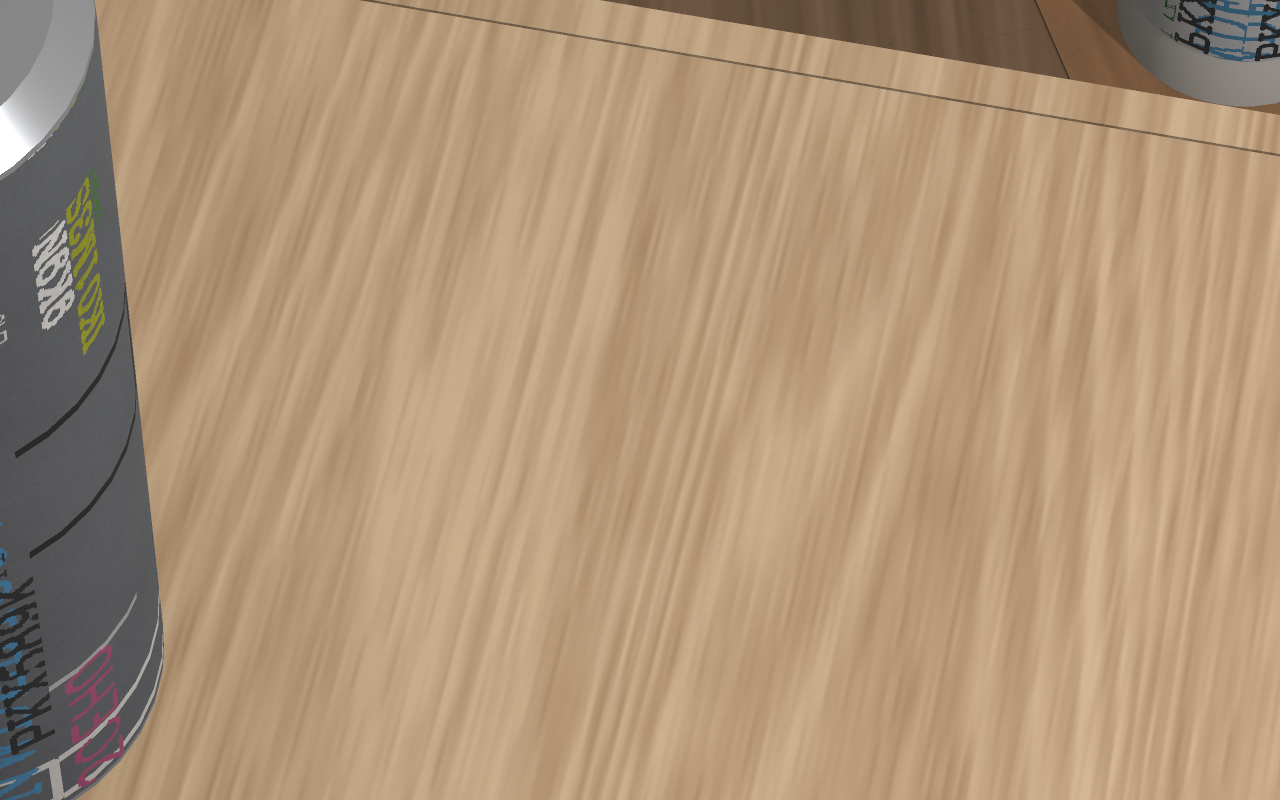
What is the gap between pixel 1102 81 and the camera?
1.129 metres

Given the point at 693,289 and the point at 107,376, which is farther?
the point at 693,289

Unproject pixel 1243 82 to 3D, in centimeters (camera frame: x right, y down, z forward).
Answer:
(12.4, -6.5, 111.9)

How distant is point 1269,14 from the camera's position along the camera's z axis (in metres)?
1.101

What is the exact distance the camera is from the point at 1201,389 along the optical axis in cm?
71.0

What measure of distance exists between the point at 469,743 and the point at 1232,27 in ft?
1.526

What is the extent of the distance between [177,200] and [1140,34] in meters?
0.436

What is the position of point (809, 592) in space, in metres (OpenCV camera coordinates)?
(0.022, 0.024, 0.691)

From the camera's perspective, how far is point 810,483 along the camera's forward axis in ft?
2.299

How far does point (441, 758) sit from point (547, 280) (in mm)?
75

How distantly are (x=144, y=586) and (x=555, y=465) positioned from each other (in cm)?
6.9

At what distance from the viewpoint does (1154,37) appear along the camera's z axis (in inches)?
44.13

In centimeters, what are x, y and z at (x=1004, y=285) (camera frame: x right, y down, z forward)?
(4.8, -1.5, 71.9)

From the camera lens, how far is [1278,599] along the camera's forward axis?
27.23 inches

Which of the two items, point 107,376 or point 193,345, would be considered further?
point 193,345

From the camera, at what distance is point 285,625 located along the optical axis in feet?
2.255

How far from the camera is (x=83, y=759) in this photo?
26.06 inches

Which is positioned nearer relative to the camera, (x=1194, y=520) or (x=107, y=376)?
(x=107, y=376)

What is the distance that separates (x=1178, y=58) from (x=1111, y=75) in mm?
17

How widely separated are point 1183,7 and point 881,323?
0.405 m

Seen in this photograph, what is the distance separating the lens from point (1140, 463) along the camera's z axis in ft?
2.307
